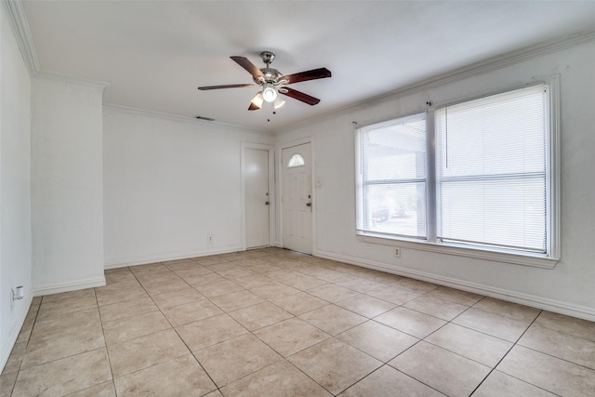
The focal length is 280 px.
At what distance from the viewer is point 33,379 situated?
5.48 ft

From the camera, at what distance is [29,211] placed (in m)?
2.86

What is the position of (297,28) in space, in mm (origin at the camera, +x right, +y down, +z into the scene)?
(4, -1360, 2256)

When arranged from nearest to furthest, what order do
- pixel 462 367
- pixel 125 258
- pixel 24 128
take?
pixel 462 367 < pixel 24 128 < pixel 125 258

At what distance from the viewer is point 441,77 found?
3.18 meters

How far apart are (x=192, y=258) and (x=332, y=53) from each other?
376 centimetres

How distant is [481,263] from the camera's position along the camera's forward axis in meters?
2.96

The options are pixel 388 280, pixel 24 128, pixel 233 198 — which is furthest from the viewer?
pixel 233 198

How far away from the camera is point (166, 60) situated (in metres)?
2.78

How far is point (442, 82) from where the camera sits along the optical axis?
10.6 ft

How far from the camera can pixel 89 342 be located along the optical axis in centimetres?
208

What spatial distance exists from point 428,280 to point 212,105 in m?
3.73

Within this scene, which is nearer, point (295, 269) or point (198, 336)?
point (198, 336)

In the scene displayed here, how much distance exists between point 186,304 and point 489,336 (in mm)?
2638

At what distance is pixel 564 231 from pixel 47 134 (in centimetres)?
517

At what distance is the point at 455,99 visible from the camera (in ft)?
10.3

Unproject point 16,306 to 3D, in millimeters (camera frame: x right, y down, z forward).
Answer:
(-2235, 857, 2242)

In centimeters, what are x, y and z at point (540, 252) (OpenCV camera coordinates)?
(225, 50, 261)

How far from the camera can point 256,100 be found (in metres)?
3.01

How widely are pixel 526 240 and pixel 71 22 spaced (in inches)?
171

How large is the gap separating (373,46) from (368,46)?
2.0 inches

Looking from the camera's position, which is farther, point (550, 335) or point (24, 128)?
point (24, 128)
